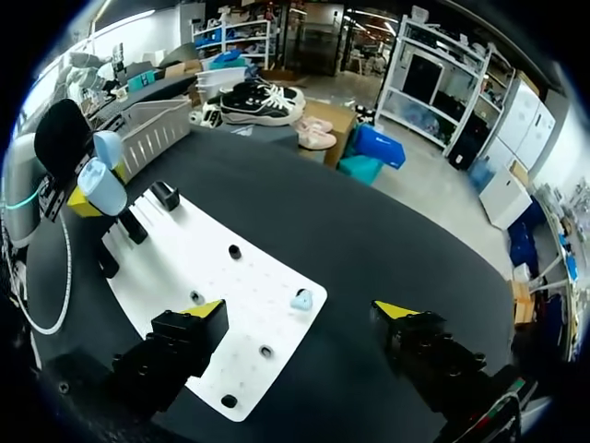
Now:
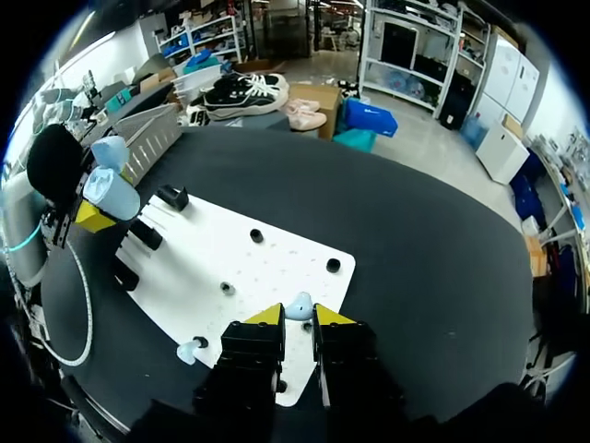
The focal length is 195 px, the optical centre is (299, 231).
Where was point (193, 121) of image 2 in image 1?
[206, 119]
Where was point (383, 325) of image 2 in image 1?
[344, 362]
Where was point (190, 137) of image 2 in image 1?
[197, 137]
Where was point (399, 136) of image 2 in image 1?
[405, 169]
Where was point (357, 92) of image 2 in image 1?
[372, 119]
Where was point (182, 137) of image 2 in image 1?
[189, 135]
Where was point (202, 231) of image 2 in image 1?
[186, 235]
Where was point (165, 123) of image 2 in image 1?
[176, 118]
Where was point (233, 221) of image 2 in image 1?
[216, 232]
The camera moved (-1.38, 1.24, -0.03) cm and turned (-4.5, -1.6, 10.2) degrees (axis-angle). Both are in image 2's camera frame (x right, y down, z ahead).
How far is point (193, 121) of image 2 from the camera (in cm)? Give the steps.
Match in image 1: (206, 119)
Lens distortion: too large to triangulate
Depth ≈ 64.7 cm
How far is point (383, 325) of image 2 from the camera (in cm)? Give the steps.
Match in image 1: (344, 362)
Lens distortion: too large to triangulate
Depth ≈ 15.7 cm
